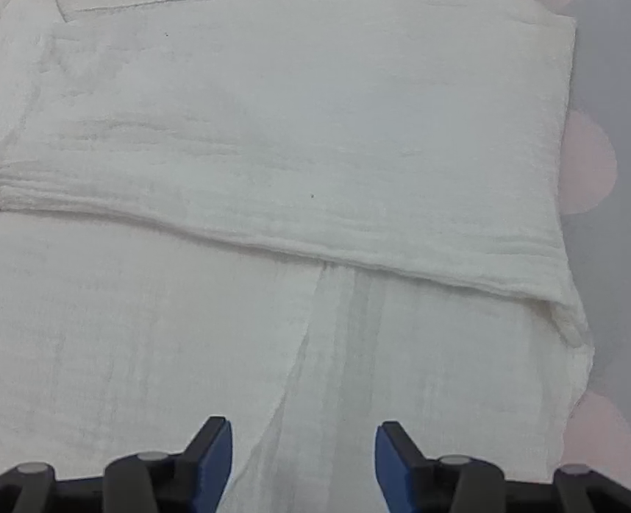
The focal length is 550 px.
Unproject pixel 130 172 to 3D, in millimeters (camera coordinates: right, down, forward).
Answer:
(-94, -44, 268)

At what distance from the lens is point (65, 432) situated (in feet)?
0.70

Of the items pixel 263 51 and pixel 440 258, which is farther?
pixel 263 51

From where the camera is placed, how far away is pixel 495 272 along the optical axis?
0.732 ft

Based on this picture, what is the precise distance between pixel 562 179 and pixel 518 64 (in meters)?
0.07

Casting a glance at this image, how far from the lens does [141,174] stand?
267 millimetres

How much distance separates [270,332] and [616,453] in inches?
6.13

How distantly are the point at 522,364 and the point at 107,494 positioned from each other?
0.591 ft

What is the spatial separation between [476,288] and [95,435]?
0.17 metres

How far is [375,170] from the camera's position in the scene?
0.26 m

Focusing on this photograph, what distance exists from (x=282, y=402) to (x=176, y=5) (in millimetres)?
264

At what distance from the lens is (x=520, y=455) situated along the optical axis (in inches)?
7.78

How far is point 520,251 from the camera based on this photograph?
22.4cm

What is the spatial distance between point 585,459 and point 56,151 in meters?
0.30

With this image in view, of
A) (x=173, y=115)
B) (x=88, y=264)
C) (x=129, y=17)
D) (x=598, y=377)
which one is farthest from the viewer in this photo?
(x=129, y=17)

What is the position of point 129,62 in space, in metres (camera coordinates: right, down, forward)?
(-0.112, -0.120, 0.309)

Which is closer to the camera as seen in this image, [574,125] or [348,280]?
[348,280]

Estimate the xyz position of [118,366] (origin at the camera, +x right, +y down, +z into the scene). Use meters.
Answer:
(-0.085, 0.047, 0.225)

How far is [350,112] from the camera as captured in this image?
0.901ft

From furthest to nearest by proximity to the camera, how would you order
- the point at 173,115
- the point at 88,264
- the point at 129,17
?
1. the point at 129,17
2. the point at 173,115
3. the point at 88,264

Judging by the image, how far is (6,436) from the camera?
0.707 feet

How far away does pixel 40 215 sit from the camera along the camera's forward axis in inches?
10.37
